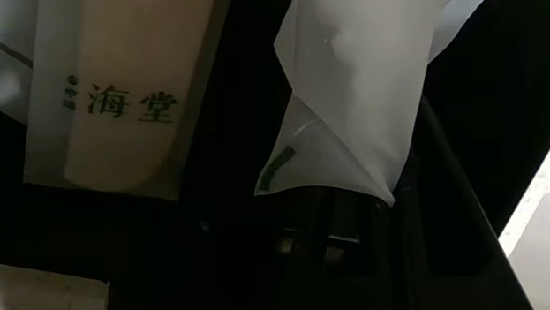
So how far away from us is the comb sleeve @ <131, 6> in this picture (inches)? Roughly 5.0 in.
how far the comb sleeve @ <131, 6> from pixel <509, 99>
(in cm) Around 8.7 cm.
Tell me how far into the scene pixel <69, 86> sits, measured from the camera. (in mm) 137 mm.
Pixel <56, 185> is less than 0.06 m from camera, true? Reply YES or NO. NO.
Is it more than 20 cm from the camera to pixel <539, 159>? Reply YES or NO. NO.
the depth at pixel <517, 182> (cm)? 12.5 cm.
